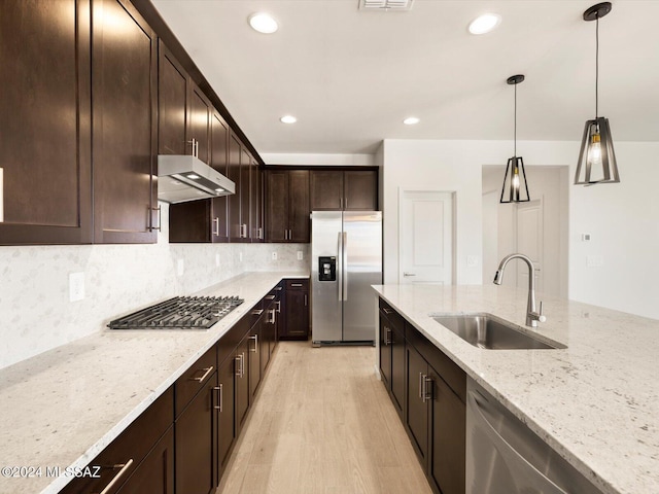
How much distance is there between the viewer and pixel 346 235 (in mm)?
4055

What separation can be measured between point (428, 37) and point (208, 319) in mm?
2204

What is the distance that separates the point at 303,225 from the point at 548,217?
3.52 m

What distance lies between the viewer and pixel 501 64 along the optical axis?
7.64 feet

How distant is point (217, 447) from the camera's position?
1571 mm

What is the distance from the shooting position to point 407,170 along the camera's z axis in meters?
4.07

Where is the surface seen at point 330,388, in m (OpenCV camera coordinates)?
(0.00, 1.31, 2.87)

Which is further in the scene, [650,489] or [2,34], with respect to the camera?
[2,34]

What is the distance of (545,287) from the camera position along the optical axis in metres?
4.50

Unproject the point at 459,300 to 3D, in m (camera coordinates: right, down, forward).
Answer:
(0.96, 0.39, 2.29)

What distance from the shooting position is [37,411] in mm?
810

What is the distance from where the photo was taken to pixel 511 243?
17.4ft

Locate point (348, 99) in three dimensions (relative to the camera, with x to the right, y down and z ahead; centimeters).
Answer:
(18, -138, 290)

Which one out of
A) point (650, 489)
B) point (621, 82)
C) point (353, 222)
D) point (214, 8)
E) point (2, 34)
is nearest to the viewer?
point (650, 489)

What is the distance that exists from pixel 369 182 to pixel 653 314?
165 inches

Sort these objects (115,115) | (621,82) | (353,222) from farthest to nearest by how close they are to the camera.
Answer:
(353,222), (621,82), (115,115)

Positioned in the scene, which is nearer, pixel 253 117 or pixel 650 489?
pixel 650 489

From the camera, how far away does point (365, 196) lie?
4.45m

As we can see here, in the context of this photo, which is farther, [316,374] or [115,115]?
[316,374]

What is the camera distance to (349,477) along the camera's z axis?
179 centimetres

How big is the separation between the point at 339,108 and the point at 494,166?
2.43 metres

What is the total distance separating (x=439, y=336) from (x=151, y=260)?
186cm

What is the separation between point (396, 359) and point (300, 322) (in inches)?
85.6
